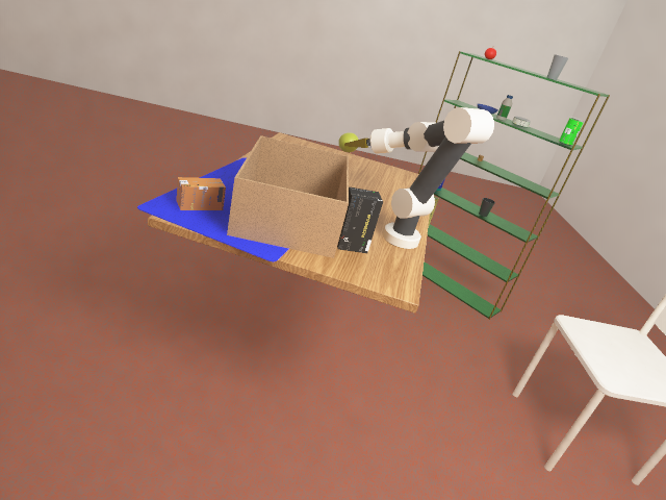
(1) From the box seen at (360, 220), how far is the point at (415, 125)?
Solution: 0.38 meters
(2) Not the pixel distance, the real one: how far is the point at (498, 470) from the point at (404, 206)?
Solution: 1.12 meters
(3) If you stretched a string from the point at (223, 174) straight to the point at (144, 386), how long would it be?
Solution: 0.84 meters
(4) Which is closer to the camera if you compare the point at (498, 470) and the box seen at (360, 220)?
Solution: The box seen at (360, 220)
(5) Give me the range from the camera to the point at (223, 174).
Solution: 1.63 meters
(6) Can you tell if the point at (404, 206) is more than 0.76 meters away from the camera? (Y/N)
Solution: Y
